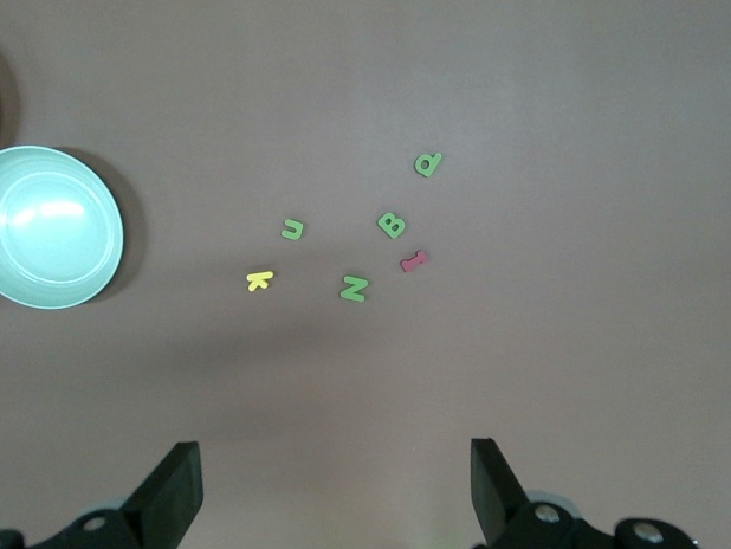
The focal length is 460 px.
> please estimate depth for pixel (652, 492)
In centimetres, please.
66.1
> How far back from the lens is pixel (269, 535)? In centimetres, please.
66.6
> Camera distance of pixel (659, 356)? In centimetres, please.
62.2
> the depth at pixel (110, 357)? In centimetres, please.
61.3
